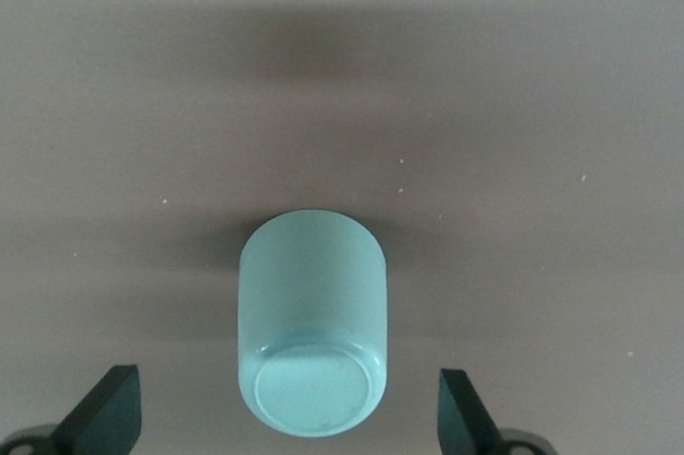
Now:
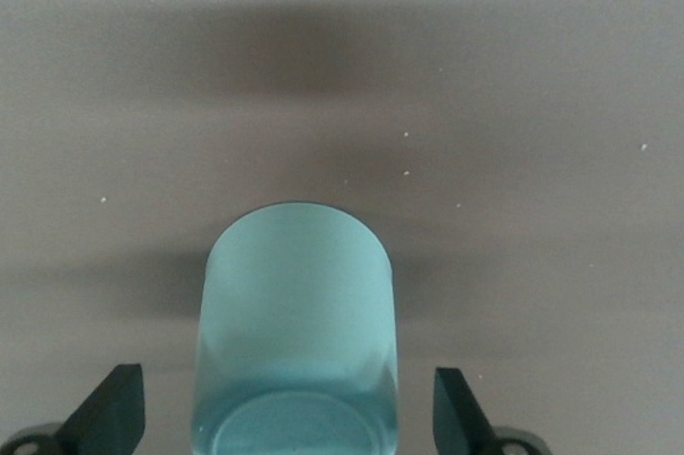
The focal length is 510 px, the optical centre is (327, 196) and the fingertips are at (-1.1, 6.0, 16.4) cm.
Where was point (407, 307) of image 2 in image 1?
[398, 287]
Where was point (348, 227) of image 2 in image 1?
[351, 229]
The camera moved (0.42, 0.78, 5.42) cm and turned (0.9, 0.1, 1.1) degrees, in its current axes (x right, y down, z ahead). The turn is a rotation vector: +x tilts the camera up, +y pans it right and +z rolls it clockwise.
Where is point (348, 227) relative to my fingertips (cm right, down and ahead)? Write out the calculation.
Match in image 1: (351, 229)
Lens distortion: small, but there's too little parallax to triangulate reliably
Depth by eye ~ 19.3 cm
Right of the camera = (x - centre x) * depth / focal length = (348 - 327) * 19.3 / 510 = 0.8 cm
Down from the camera = (y - centre y) * depth / focal length = (227 - 196) * 19.3 / 510 = 1.2 cm
From the fingertips = (right, down, depth) - fingertips = (0.8, 1.2, 19.3) - (-1.1, 6.0, 16.4) = (1.9, -4.8, 2.9) cm
Between the fingers? no
